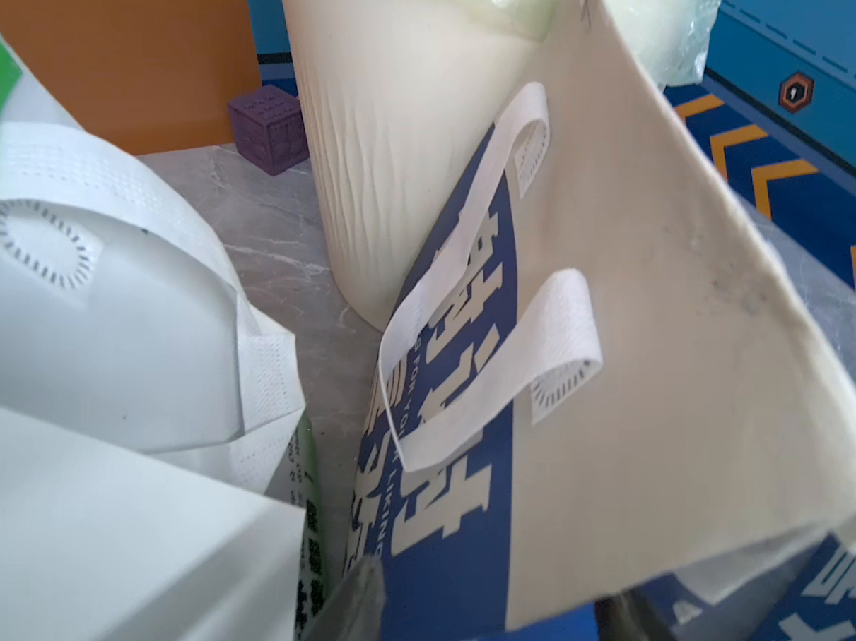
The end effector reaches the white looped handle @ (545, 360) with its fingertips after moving 1.2 cm right, 3.0 cm up and 3.0 cm forward.
